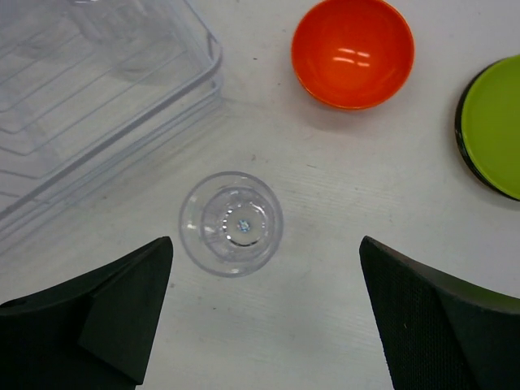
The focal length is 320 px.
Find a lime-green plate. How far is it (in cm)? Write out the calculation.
Position in the image: (491, 103)
Opposite edges: (490, 66), (490, 184)
Size in the image = 184 - 66 = 118 px
Real size ~ 11.7 cm
Distance = focal length * real size / size in the image = 320 * 11.7 / 118 = 31.7 cm
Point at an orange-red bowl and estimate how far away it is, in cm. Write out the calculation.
Position in the image: (353, 45)
Opposite edges: (292, 54), (413, 54)
Size in the image = 413 - 292 = 121 px
Real size ~ 11.1 cm
Distance = focal length * real size / size in the image = 320 * 11.1 / 121 = 29.4 cm
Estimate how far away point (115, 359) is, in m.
0.095
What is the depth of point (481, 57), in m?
0.338
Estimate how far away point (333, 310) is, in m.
0.324
